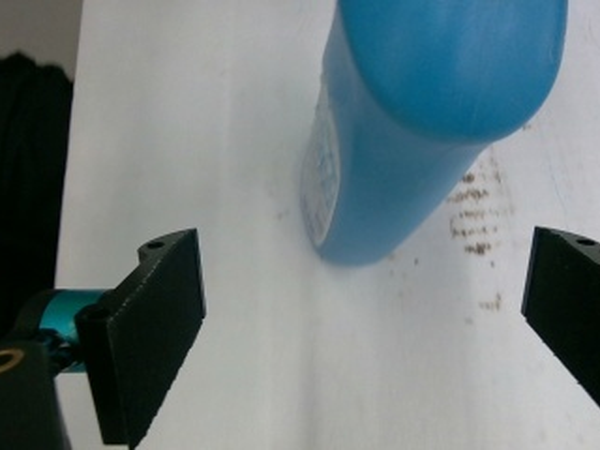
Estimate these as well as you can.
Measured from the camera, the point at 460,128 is 9 cm away.
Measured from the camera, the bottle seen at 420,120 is 9 cm away.
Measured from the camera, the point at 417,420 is 21 cm away.
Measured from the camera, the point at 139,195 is 24 cm away.
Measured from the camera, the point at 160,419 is 21 cm away.
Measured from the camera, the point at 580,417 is 21 cm away.
